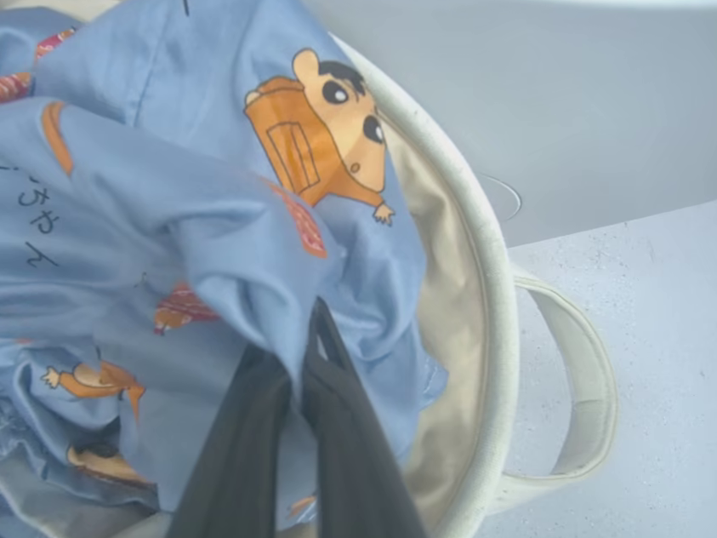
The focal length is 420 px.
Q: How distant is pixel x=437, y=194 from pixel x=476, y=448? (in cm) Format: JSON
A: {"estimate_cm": 9.9}
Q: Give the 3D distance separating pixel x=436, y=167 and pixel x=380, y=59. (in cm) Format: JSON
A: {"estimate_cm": 6.9}
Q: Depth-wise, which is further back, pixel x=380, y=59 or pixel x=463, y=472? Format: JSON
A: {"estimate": "pixel x=380, y=59"}
